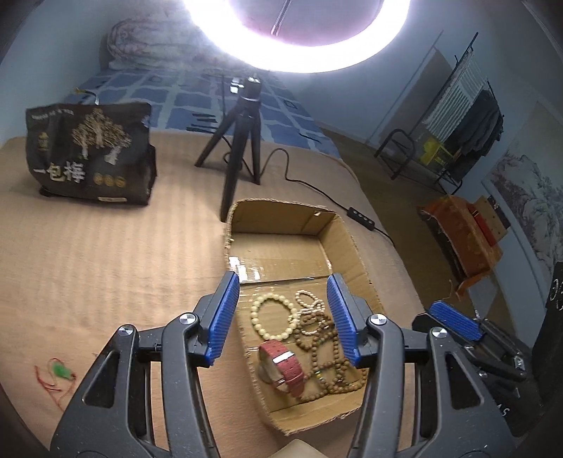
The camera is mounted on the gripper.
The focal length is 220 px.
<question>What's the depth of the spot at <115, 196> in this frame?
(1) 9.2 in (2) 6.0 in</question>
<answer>(1)</answer>
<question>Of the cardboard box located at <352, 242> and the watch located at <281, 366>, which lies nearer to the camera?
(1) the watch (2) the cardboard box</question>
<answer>(1)</answer>
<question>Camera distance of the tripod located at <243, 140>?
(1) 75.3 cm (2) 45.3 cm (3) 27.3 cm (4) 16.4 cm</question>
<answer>(3)</answer>
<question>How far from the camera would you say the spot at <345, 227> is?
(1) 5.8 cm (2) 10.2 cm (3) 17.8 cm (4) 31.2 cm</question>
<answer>(4)</answer>
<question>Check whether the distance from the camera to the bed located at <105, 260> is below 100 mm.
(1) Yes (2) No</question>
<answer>(2)</answer>
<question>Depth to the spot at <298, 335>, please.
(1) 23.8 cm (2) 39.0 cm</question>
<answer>(1)</answer>
